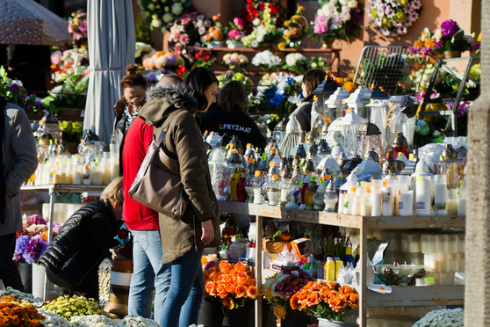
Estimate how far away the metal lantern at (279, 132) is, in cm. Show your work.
Opposite edges: (286, 120), (276, 142)
True size ~ 21.8 cm
Apparent size = sqrt((286 - 276)**2 + (142 - 120)**2) = 24 px
Focal length ~ 1900 px
Depth = focal length * true size / apparent size = 1900 * 21.8 / 24 = 1725.8 cm
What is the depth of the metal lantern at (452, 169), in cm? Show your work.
Opposite edges: (451, 144), (450, 189)
True size ~ 27.5 cm
Apparent size = sqrt((451 - 450)**2 + (189 - 144)**2) = 45 px
Depth = focal length * true size / apparent size = 1900 * 27.5 / 45 = 1161.1 cm
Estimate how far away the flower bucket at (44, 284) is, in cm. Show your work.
Opposite edges: (42, 265), (42, 300)
True size ~ 29.1 cm
Apparent size = 300 - 265 = 35 px
Depth = focal length * true size / apparent size = 1900 * 29.1 / 35 = 1579.7 cm
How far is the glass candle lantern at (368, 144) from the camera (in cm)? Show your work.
Opposite edges: (368, 121), (380, 163)
True size ~ 31.8 cm
Apparent size = sqrt((380 - 368)**2 + (163 - 121)**2) = 44 px
Depth = focal length * true size / apparent size = 1900 * 31.8 / 44 = 1373.2 cm
